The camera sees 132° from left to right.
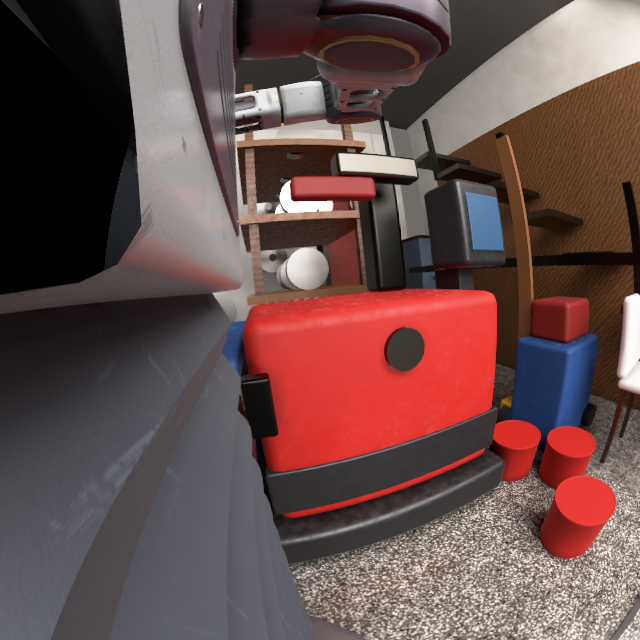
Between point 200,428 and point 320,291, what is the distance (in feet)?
6.568

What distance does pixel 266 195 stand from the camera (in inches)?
121.86

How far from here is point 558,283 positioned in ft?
5.805

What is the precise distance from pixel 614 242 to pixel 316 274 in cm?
245.0

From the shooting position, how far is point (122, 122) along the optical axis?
30 millimetres

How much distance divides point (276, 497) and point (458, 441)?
0.730 metres

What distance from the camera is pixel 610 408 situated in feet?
3.874

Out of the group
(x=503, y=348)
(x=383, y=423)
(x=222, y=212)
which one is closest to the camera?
(x=222, y=212)

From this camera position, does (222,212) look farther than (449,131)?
No

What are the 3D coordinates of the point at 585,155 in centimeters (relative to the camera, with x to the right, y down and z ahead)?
(208.0, -128.9, 116.7)

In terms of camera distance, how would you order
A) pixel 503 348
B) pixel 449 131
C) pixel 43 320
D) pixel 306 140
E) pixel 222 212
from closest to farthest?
1. pixel 43 320
2. pixel 222 212
3. pixel 306 140
4. pixel 503 348
5. pixel 449 131

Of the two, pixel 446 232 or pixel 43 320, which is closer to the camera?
pixel 43 320

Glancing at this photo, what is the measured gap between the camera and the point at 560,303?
110.2 cm

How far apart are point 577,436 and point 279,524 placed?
1.441 m

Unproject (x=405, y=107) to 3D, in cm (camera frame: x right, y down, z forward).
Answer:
(146.7, -364.6, 362.7)

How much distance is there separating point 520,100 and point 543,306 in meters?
2.895

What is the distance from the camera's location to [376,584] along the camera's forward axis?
0.648 metres

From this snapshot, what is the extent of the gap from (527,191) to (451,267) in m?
1.541

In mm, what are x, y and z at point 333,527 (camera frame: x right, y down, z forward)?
(49, 749, 806)

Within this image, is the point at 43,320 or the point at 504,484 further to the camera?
the point at 504,484

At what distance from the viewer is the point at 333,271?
13.582ft

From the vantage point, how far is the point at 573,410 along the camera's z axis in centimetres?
109.4

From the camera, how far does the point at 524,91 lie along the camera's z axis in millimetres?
1826
